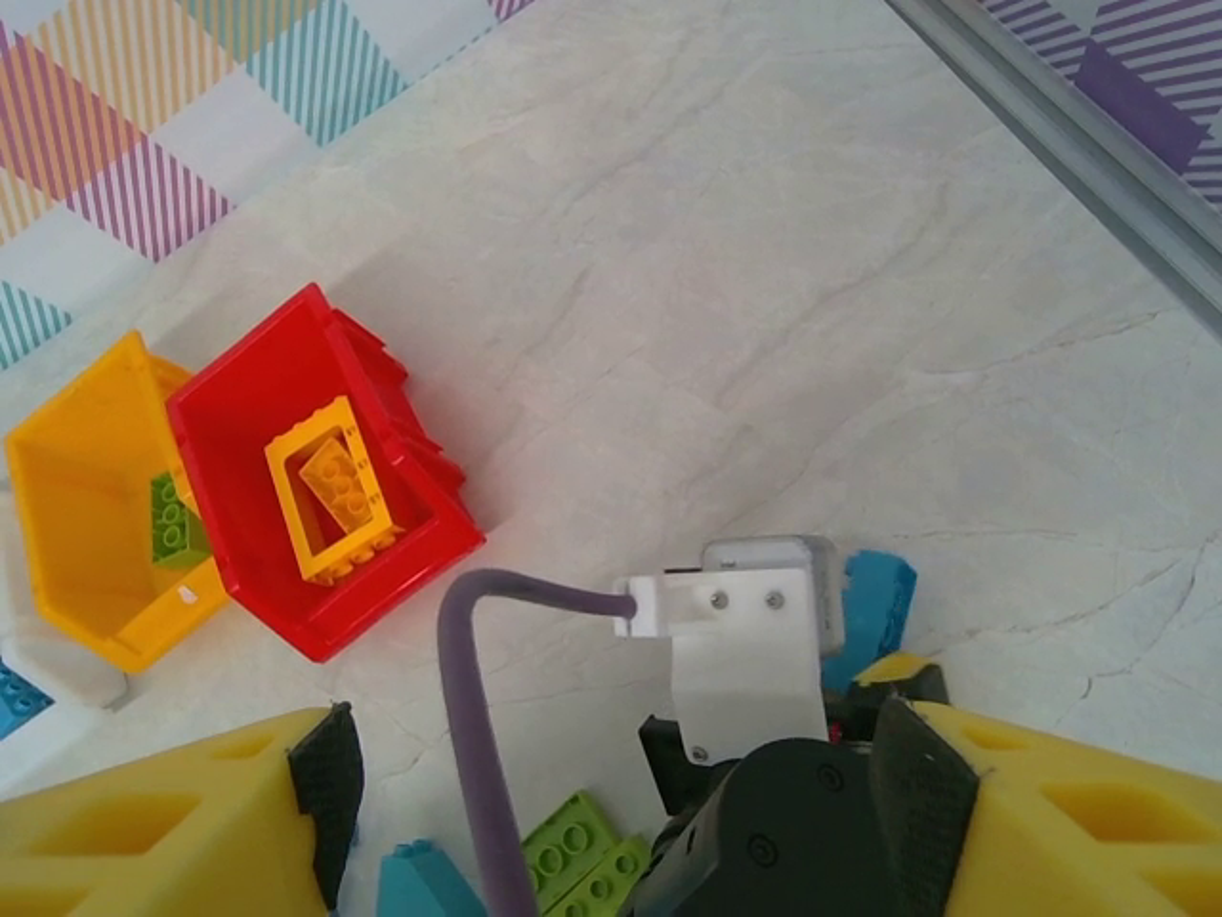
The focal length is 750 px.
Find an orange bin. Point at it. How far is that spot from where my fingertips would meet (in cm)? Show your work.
Where the fingertips would meet: pixel (614, 744), depth ~ 9.3 cm
Orange bin: pixel (86, 453), depth ~ 51.5 cm
Forward = object depth - fingertip depth = 51.5 - 9.3 = 42.2 cm
Right of the fingertips ~ -35.8 cm
Down from the fingertips ~ -4.0 cm
Straight-line distance = sqrt(forward**2 + right**2 + down**2) = sqrt(42.2**2 + (-35.8)**2 + (-4.0)**2) = 55.5 cm
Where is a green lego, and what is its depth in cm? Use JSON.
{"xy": [180, 539], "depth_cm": 48.3}
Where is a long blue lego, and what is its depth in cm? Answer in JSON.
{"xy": [881, 591], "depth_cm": 32.3}
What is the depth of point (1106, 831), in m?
0.070
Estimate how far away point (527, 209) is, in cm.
50.2
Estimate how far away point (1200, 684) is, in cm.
30.2
